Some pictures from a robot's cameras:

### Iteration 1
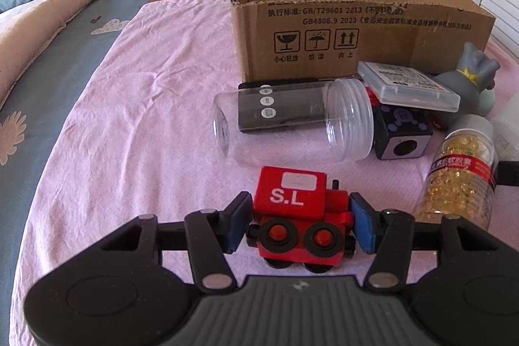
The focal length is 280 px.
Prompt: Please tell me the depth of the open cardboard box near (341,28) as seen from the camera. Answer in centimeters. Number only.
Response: 21.0


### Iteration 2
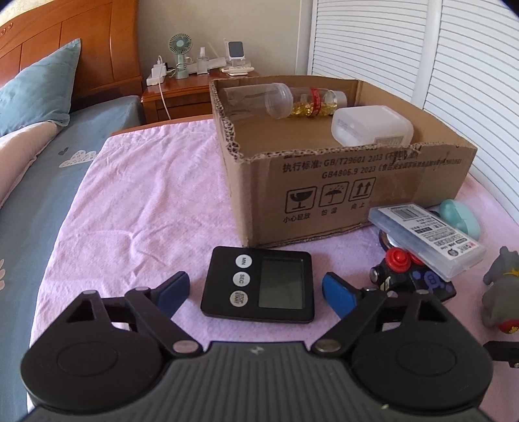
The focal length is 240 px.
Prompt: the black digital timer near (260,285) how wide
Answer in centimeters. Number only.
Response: 6.9

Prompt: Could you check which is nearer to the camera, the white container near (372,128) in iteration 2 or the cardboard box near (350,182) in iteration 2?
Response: cardboard box

